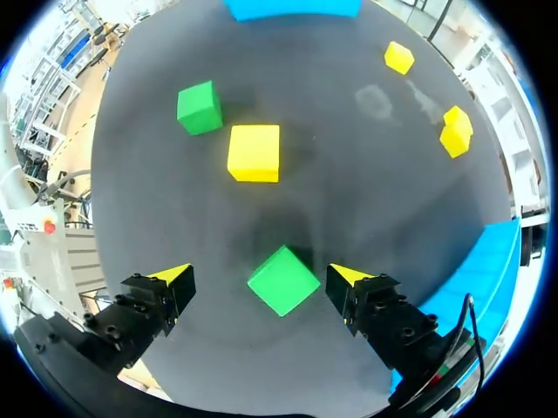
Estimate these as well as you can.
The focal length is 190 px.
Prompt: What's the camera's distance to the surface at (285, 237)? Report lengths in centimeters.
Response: 12.4 centimeters

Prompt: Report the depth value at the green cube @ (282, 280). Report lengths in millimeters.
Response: 88 millimeters

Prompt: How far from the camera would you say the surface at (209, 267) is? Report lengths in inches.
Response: 4.9 inches

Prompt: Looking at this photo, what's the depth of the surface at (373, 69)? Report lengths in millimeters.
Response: 139 millimeters

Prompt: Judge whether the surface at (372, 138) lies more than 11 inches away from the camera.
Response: No

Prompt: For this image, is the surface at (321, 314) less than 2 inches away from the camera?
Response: No

